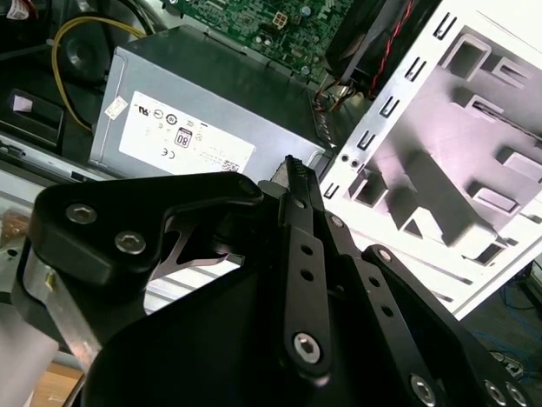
Measured in 3D, the distance from pixel x=221, y=217 to pixel x=394, y=91 is 4.9 inches.
The camera's distance to pixel x=519, y=283 comes out to 44.4 inches.
The depth of pixel x=209, y=73 is 8.8 inches.
The distance from the camera to pixel x=394, y=91 is 7.0 inches.
The camera sees pixel x=221, y=217 at a depth of 4.2 inches.
Measured from the camera, the farther of pixel x=43, y=23 and pixel x=256, y=279 is pixel x=43, y=23.
Pixel x=228, y=333 appears at a camera distance of 2.7 inches.
